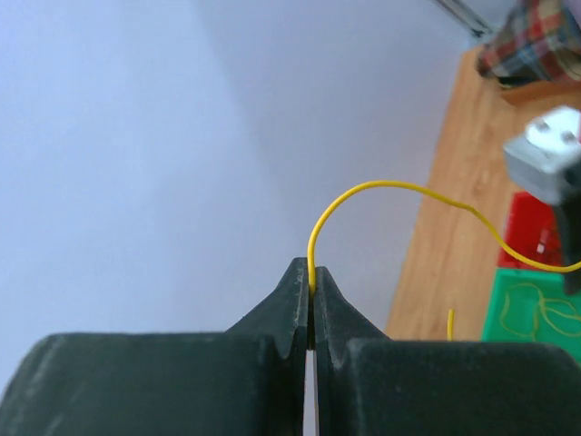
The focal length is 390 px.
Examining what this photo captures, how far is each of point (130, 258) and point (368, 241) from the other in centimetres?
45.8

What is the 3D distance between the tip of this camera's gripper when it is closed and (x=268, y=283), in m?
0.581

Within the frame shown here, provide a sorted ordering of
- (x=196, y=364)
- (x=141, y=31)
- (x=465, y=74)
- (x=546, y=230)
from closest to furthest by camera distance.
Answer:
(x=196, y=364) < (x=546, y=230) < (x=141, y=31) < (x=465, y=74)

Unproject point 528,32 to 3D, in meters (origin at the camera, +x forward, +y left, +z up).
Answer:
(0.571, -0.362, 0.282)

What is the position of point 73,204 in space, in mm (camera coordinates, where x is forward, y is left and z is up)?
(599, 322, 19)

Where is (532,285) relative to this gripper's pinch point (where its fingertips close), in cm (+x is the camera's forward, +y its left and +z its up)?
(40.3, -34.8, -7.9)

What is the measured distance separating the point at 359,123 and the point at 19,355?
2.287 ft

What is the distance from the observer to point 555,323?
0.531 m

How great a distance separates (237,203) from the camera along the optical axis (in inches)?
27.75

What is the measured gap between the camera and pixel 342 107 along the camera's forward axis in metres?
0.792

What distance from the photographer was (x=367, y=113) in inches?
32.14

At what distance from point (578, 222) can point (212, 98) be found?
22.68 inches

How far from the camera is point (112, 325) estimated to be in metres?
0.623

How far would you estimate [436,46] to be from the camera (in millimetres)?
896

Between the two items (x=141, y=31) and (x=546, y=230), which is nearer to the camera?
(x=546, y=230)

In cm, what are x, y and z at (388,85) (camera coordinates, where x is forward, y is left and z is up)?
(84.0, -21.4, 28.6)

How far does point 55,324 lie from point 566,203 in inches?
25.66

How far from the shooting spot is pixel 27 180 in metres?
0.575

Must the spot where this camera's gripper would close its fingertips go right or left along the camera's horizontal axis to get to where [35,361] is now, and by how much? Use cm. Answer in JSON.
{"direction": "left", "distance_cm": 3.0}

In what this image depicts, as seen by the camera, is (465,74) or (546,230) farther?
(465,74)

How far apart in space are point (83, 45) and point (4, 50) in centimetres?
9.8

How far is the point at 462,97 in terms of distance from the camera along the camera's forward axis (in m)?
0.875

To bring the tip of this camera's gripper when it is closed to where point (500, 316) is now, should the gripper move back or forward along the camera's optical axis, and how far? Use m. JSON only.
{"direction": "forward", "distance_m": 0.397}

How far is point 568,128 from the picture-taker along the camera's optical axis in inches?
7.59

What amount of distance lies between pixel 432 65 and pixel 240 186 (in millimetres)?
546

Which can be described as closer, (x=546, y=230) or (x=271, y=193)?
(x=546, y=230)

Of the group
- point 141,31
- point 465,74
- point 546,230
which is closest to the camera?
point 546,230
